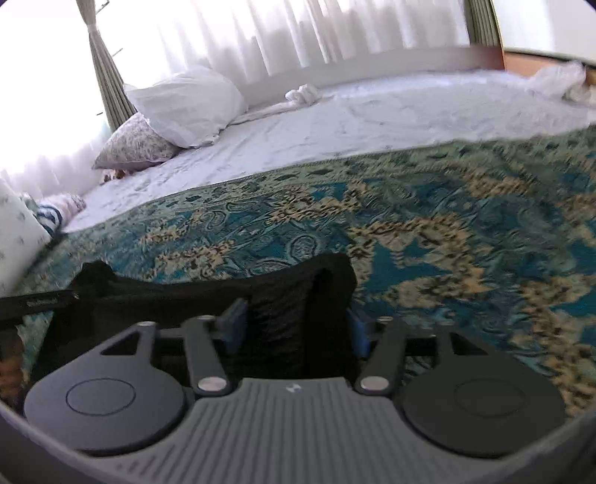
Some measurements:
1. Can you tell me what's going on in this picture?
A gripper is at a piece of black cloth on a bed with a teal and gold patterned cover, with pillows and bright curtained windows behind it.
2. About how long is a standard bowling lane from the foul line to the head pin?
About 60 feet (18 metres)
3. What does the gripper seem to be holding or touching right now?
A piece of black fabric
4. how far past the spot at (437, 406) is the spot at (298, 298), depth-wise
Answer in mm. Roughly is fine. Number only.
93
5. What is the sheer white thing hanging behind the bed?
A curtain
